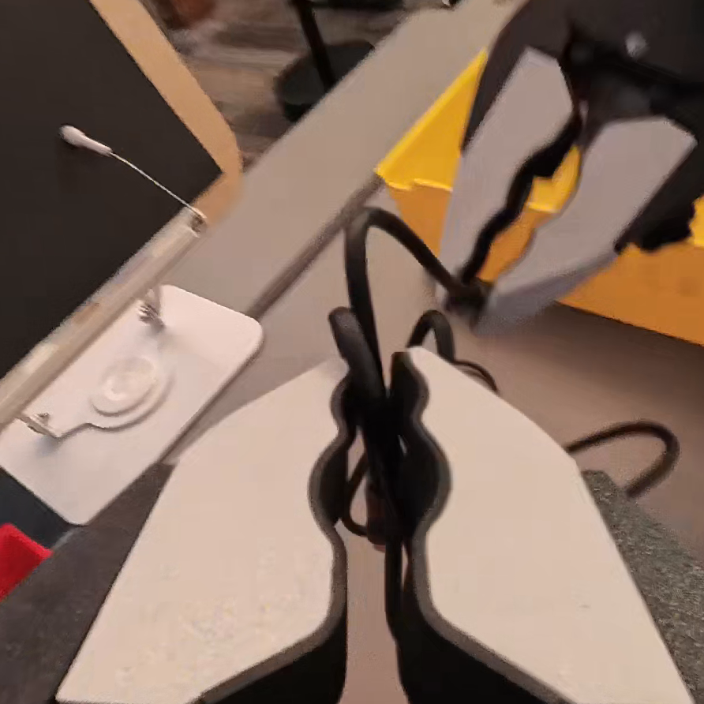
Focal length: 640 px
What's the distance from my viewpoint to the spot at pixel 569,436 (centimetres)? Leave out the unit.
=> 42.2
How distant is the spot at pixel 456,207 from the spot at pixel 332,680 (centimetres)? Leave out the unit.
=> 18.9
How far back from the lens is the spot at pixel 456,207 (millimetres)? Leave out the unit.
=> 233
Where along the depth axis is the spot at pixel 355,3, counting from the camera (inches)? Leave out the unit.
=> 103.1
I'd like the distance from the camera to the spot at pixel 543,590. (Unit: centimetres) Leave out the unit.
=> 7.3
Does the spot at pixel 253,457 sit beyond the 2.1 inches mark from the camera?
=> Yes.
